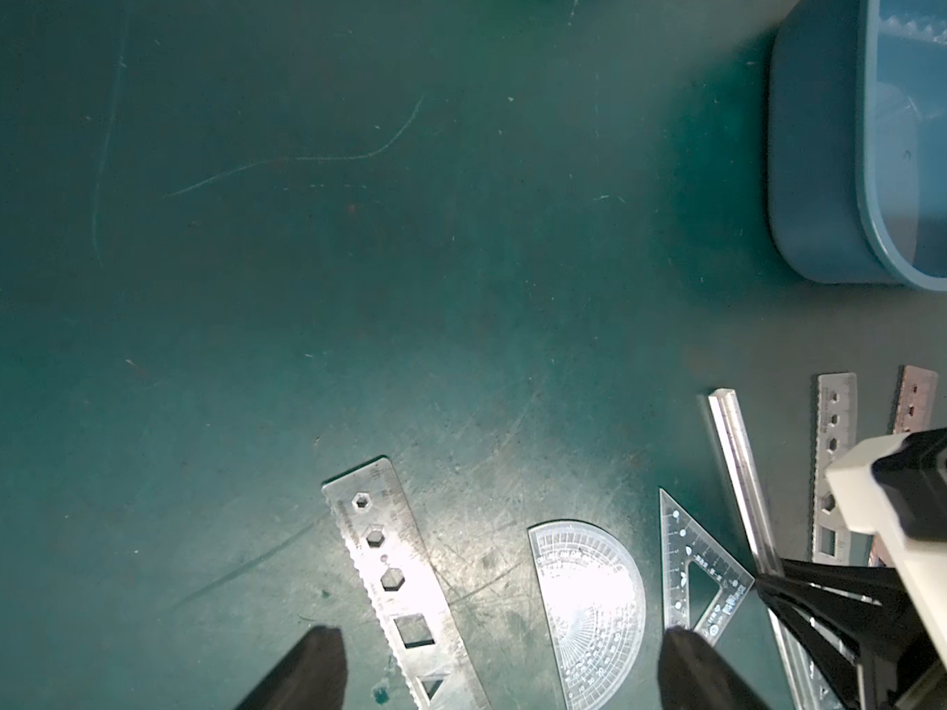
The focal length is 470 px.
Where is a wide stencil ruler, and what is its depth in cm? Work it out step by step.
Location: (370, 506)
Edges: (386, 638), (449, 611)
Span in pixels = sqrt((449 - 386)^2 + (638 - 611)^2) = 69 px
True span: about 3.1 cm
Depth = focal length * true span / span in pixels = 470 * 3.1 / 69 = 21.1 cm
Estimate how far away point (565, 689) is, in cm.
24.6
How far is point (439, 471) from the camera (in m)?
0.217
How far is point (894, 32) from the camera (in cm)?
27.5
